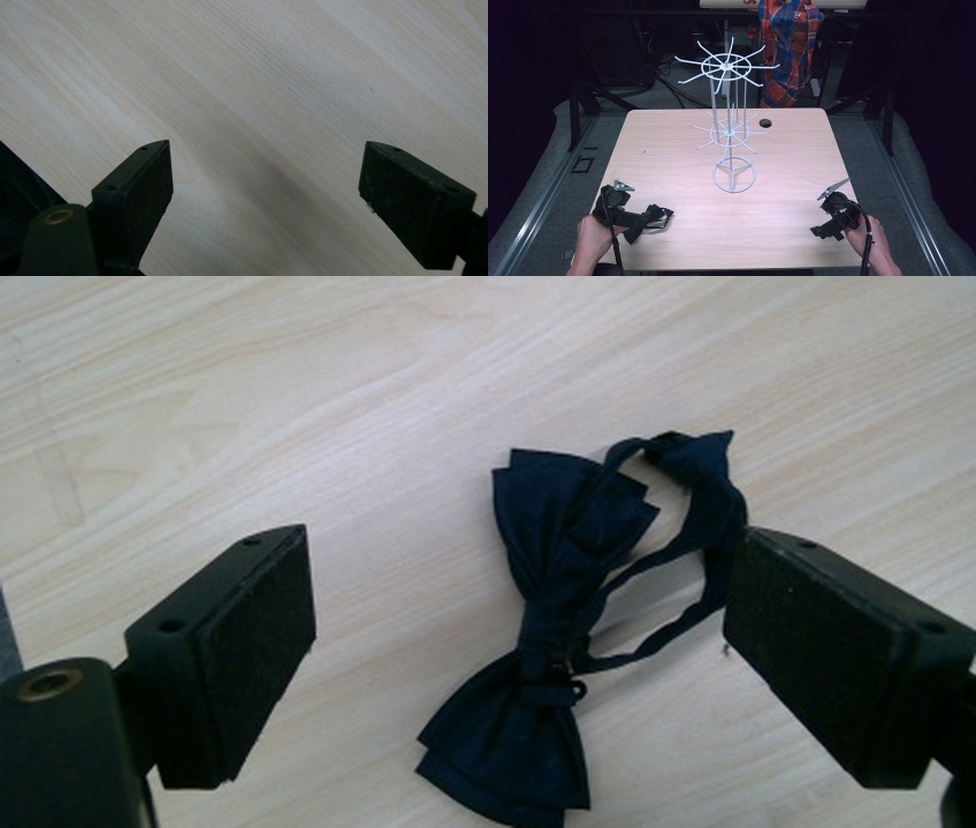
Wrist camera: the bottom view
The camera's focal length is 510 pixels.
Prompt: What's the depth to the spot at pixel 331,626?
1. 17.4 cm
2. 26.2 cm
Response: 1

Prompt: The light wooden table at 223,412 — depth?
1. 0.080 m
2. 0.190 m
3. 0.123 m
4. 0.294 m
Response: 2

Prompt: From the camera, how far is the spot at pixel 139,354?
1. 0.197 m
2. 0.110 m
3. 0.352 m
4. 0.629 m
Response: 1

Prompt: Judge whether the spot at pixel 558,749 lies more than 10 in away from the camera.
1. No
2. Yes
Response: 1

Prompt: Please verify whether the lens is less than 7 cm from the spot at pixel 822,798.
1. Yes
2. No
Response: 2

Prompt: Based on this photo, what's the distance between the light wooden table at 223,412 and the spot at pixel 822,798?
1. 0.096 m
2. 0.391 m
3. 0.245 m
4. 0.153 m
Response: 3

